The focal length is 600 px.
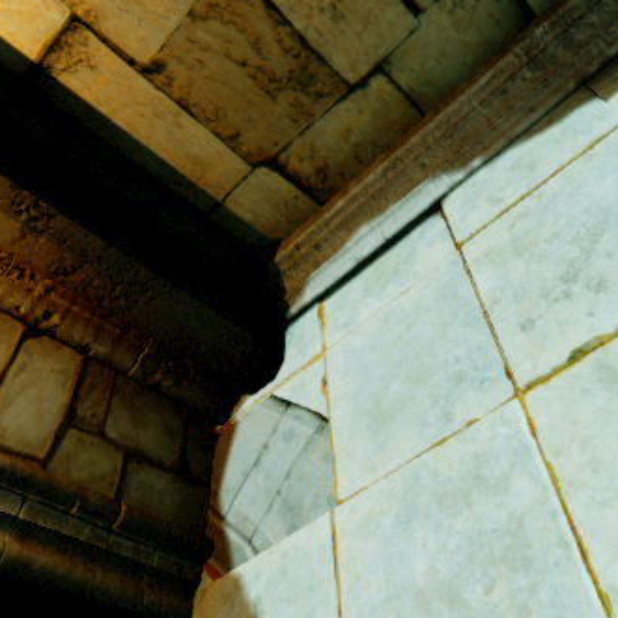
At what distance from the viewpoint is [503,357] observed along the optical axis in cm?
199

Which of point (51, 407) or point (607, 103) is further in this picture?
point (51, 407)

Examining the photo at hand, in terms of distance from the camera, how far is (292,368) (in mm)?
2972

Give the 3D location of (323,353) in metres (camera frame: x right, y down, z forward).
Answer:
(0.08, 0.20, 2.83)

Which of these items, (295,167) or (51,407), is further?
(295,167)

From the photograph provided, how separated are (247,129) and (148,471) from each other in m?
1.63

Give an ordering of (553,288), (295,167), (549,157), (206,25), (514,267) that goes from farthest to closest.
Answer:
(295,167) > (206,25) > (549,157) > (514,267) > (553,288)

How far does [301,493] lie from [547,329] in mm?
1174

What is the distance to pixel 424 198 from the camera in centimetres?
274

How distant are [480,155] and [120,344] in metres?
1.87

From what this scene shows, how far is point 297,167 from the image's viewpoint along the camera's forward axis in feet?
9.62

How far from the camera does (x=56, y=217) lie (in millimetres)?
2465

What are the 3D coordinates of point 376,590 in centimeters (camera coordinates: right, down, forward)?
(21, 86, 189)

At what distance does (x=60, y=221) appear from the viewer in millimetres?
2474

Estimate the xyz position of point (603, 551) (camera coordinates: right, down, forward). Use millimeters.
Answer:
(722, 584, 1465)

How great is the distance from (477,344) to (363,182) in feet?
3.69

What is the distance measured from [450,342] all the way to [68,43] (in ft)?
6.62

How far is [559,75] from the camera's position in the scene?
2.41 m

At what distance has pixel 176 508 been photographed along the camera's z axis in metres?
2.77

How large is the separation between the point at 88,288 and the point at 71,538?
3.23 ft

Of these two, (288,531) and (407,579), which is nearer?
(407,579)

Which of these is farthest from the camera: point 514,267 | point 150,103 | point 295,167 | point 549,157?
point 295,167

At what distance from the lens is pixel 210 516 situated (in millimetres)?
2851
